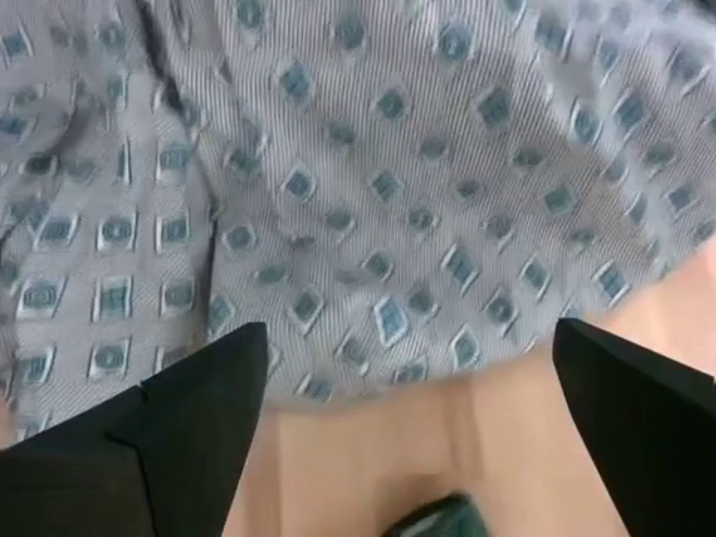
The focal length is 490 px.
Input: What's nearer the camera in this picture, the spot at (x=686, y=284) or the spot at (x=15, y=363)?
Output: the spot at (x=15, y=363)
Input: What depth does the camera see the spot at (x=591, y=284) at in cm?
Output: 23.5 centimetres
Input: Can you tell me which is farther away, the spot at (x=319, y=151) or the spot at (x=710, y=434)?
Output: the spot at (x=319, y=151)
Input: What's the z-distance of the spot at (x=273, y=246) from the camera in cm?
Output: 22.6 centimetres
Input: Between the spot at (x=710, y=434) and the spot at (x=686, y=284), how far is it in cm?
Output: 27.2 centimetres
